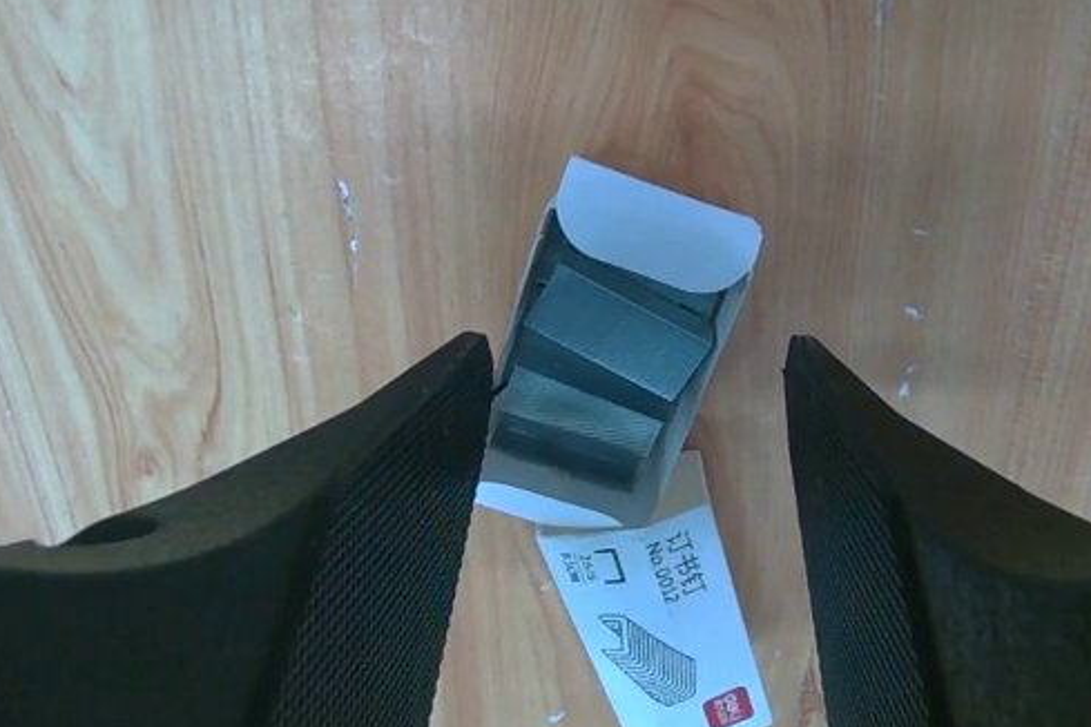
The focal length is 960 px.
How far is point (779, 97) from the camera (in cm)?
14.2
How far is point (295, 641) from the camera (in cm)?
7.1
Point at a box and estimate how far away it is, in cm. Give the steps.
Location: (632, 288)
Edges: (511, 324), (703, 391)
Span in pixels = sqrt((703 - 511)^2 + (391 - 324)^2) = 203 px
Actual span ≈ 3.0 cm
Depth = focal length * actual span / span in pixels = 960 * 3.0 / 203 = 14.2 cm
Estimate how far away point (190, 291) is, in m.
0.157
